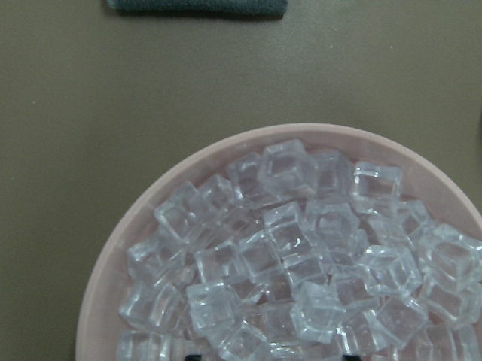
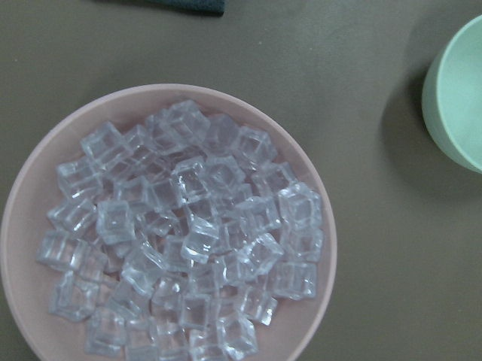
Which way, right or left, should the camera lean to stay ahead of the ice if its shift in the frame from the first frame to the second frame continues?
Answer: Left
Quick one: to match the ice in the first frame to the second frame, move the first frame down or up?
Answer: Down
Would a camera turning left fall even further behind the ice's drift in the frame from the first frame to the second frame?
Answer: No
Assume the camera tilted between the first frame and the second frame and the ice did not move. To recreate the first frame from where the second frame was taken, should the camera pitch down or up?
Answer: Down
